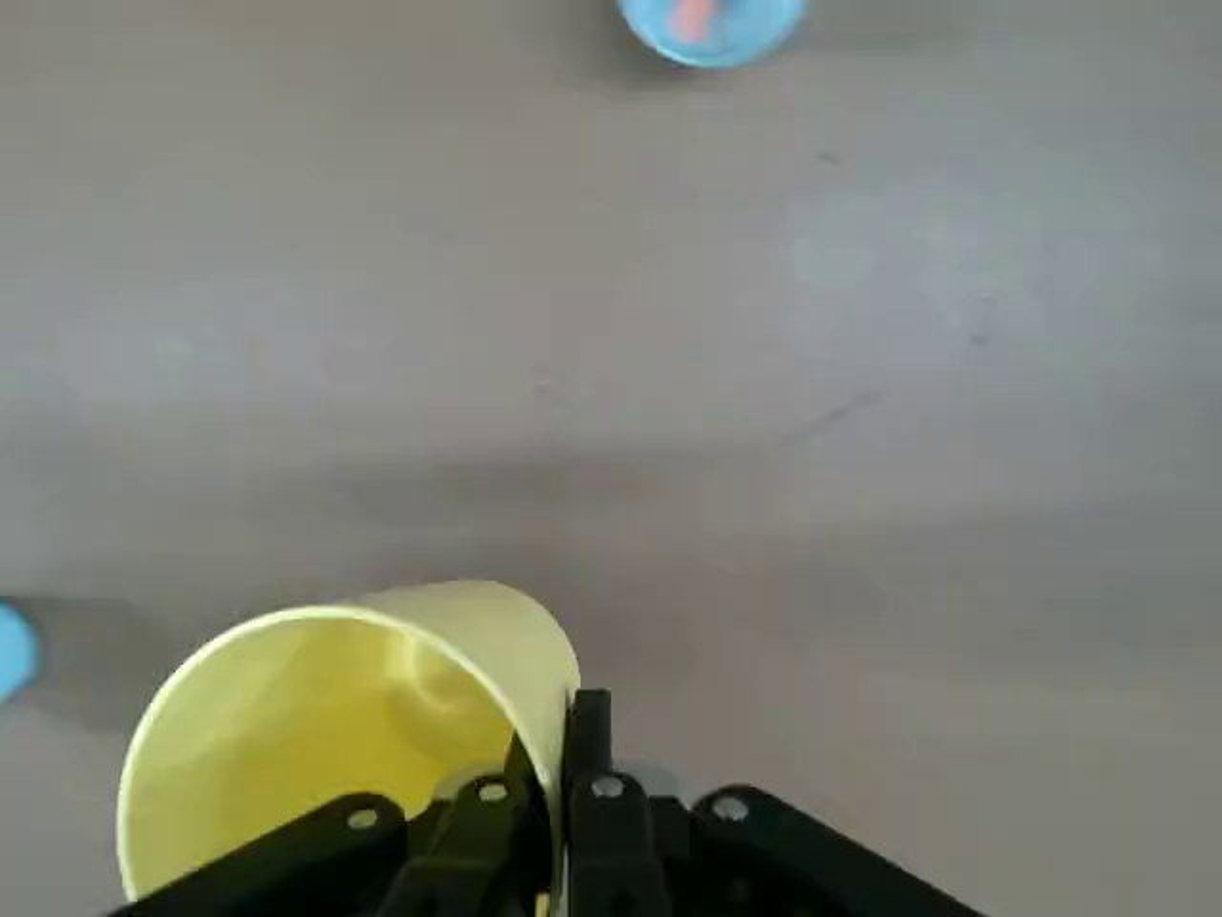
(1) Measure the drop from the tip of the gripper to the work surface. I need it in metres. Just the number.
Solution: 0.196
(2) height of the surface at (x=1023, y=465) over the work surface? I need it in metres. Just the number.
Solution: 0.000
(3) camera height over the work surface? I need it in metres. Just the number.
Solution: 0.341
